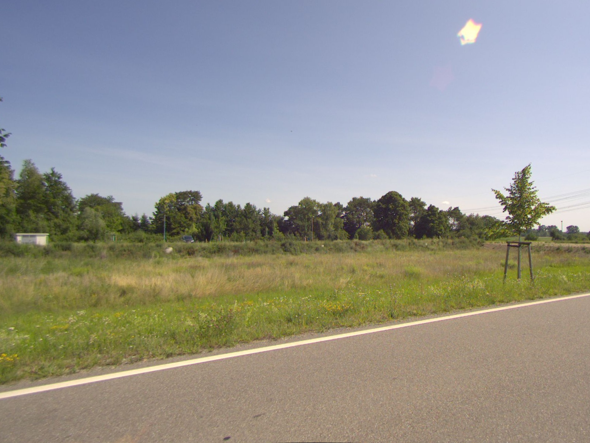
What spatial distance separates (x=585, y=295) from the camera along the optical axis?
750 centimetres

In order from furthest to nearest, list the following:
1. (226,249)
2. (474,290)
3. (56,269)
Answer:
(226,249)
(56,269)
(474,290)

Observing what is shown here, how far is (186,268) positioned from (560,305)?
1078 inches

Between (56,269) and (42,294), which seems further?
(56,269)

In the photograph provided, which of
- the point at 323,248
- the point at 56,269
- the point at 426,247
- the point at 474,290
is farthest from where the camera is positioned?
the point at 426,247

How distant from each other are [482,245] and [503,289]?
6584cm

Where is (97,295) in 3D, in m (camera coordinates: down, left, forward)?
(3.47, 9.52, 18.28)

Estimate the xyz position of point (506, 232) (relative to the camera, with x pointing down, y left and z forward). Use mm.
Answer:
(357, -7485, 12373)

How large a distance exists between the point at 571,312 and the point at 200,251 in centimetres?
4679

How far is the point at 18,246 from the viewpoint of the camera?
41.5m

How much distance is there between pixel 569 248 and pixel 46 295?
219 feet

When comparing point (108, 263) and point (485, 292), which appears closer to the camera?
point (485, 292)

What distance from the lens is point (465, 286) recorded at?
313 inches

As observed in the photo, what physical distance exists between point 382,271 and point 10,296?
23.0 meters

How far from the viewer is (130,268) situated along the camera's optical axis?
29928 millimetres

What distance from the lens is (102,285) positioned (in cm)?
2005

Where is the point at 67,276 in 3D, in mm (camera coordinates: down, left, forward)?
(3422, 14573, 24368)

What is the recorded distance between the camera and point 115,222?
188ft

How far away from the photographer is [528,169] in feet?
38.7

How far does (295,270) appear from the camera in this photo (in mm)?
27813

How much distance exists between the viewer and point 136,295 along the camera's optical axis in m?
19.4

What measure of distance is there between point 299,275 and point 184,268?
1001 cm

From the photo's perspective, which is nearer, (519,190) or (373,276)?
(519,190)
